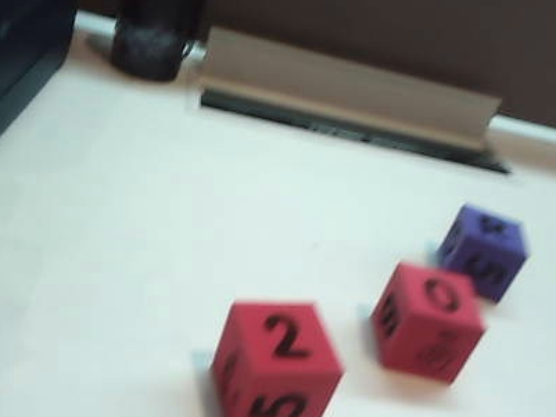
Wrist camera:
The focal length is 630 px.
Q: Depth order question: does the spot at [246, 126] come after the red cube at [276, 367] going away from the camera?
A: Yep.
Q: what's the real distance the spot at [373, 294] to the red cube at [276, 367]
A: About 176 millimetres.
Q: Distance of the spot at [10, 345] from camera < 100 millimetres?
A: Nope.
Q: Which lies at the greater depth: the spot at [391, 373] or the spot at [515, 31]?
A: The spot at [515, 31].
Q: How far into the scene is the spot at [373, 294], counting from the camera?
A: About 471 millimetres.
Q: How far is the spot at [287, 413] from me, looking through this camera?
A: About 330 millimetres.
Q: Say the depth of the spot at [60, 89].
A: About 595 millimetres.
